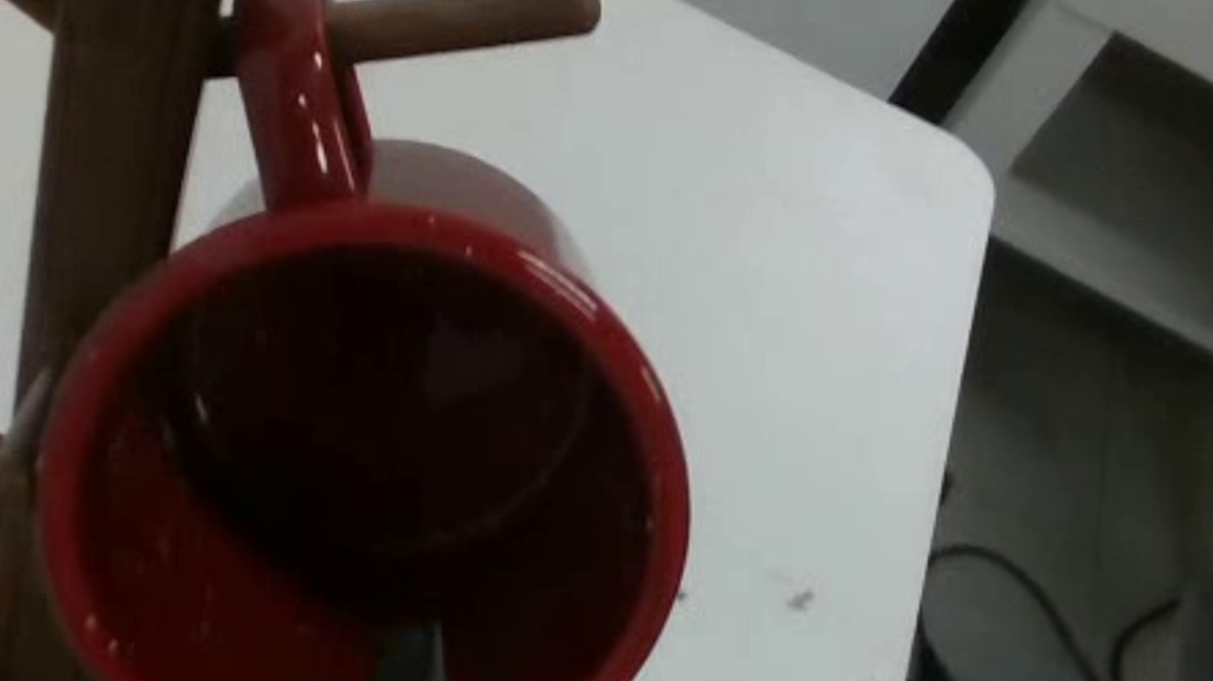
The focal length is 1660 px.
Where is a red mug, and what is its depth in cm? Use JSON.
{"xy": [369, 413], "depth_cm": 32.8}
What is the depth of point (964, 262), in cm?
70.7
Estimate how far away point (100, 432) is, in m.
0.25
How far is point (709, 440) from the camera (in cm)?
60.1
